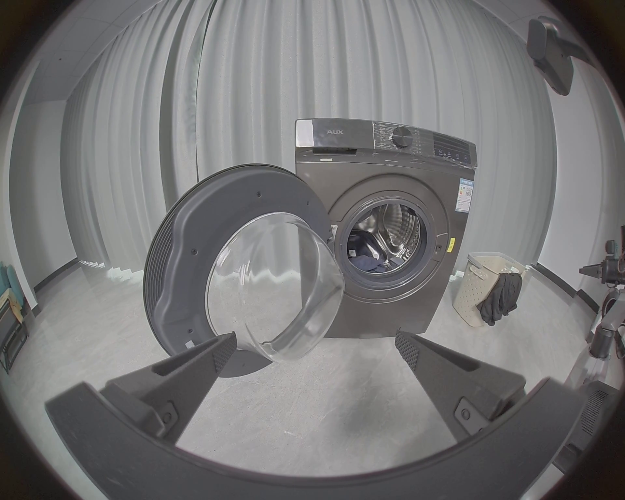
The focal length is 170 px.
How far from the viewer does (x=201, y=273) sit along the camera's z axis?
20.9 cm

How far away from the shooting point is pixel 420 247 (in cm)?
56.6

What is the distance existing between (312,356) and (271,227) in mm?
615

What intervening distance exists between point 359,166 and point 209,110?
3.391ft

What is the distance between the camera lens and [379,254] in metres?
0.875

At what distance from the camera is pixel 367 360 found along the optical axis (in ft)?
2.021

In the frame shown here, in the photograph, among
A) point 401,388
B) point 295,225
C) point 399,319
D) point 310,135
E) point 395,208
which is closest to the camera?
point 295,225

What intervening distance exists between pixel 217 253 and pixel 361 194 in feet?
1.366

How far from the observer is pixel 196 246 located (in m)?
0.196

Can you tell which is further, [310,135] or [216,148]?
[216,148]

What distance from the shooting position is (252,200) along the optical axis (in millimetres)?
250

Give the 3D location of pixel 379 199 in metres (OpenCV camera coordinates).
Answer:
(0.199, -0.150, 0.474)

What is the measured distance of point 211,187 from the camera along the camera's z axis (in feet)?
0.652

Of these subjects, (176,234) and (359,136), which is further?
(359,136)

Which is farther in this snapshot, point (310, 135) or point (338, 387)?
point (338, 387)

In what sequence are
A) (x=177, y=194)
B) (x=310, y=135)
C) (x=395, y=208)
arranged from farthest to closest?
(x=177, y=194) → (x=395, y=208) → (x=310, y=135)

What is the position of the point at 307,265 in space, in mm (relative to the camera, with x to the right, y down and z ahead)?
(-12, 37, 400)

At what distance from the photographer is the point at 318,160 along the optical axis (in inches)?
17.32

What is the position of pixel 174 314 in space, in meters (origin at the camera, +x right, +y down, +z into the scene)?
(-0.192, 0.090, 0.185)

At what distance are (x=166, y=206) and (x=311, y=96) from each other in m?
1.108

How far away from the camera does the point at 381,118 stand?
31.73 inches

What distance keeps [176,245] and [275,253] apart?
6.93 inches

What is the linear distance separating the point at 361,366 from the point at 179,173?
1495mm
